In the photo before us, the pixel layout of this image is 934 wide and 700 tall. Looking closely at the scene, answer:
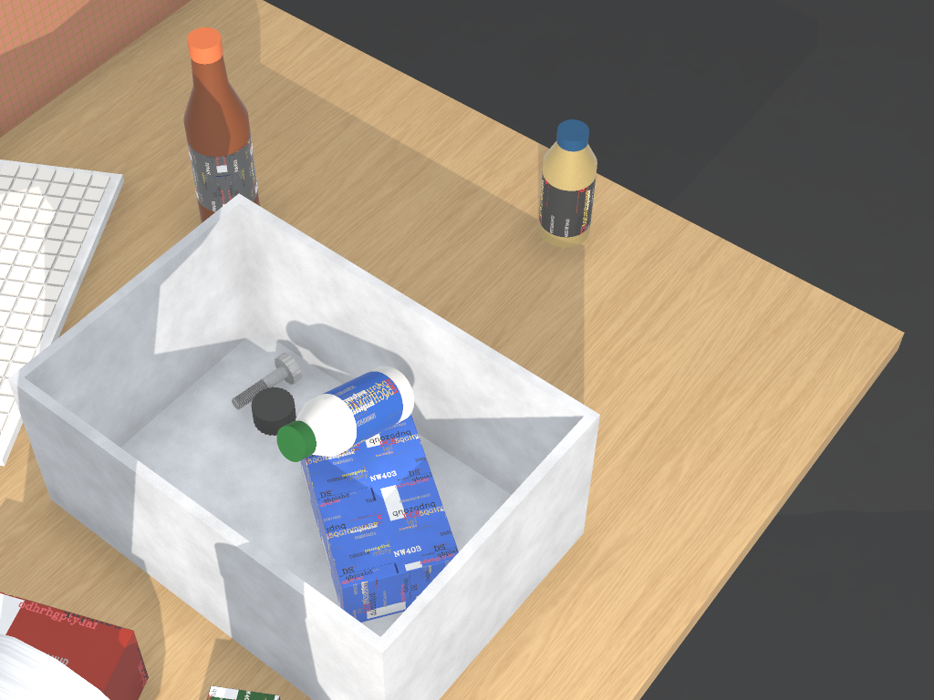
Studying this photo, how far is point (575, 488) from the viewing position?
3.988ft

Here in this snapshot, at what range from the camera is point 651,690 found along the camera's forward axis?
6.630 ft

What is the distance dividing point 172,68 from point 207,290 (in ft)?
1.425

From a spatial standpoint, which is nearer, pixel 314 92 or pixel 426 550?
pixel 426 550

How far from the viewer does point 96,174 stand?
1543 mm

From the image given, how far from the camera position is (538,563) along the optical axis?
48.67 inches

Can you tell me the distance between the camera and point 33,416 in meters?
1.200

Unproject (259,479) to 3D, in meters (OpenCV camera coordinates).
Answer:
(-0.181, 0.113, 1.326)

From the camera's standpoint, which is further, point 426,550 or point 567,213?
point 567,213

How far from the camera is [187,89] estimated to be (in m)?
1.647

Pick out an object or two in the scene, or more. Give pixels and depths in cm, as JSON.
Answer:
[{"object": "bolt", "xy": [272, 379], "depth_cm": 137.1}, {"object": "bottle", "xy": [347, 415], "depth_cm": 120.1}]

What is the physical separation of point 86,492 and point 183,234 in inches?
14.21

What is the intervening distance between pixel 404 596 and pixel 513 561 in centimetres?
10.4

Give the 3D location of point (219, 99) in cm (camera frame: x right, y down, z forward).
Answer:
(-22.5, -22.8, 138.3)

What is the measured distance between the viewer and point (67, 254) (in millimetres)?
1470

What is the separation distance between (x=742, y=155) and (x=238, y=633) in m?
1.698

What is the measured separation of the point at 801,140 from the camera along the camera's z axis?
106.09 inches

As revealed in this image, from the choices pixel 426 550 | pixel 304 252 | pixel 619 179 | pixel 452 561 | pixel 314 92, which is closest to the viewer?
pixel 452 561
